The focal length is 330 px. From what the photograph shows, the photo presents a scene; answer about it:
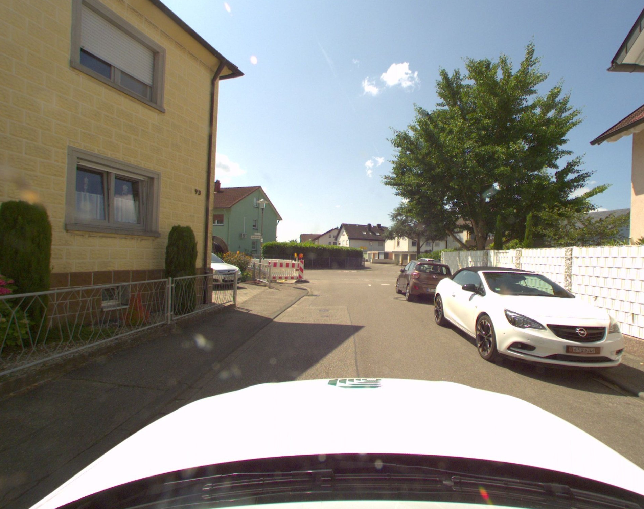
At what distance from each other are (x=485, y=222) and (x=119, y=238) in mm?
15149

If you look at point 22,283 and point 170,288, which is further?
point 170,288

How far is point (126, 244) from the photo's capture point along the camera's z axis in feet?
24.0

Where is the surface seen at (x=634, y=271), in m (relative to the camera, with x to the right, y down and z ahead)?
(5.64, 0.30, 5.42)

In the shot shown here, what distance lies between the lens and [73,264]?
21.0ft

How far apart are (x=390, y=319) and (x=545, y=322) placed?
386 centimetres

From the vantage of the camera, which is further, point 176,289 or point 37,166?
point 176,289

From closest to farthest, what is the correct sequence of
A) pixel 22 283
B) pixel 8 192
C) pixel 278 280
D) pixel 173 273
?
pixel 22 283
pixel 8 192
pixel 173 273
pixel 278 280

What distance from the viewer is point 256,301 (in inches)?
406

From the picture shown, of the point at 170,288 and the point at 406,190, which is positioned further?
the point at 406,190

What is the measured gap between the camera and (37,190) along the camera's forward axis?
5.84m

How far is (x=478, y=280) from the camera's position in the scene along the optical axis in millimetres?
5797

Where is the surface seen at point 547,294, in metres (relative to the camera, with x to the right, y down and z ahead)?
(3.85, 0.68, 5.26)

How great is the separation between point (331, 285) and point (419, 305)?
723 cm

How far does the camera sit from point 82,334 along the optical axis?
5509mm

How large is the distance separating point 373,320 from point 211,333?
3528 mm

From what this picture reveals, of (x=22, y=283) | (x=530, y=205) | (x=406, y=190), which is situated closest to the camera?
(x=22, y=283)

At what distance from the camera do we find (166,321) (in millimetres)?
6147

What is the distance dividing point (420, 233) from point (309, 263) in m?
29.0

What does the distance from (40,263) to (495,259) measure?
11873 millimetres

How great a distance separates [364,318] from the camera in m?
7.85

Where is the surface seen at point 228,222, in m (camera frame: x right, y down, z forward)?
(-10.30, -3.52, 38.20)

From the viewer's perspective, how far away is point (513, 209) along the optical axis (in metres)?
13.2
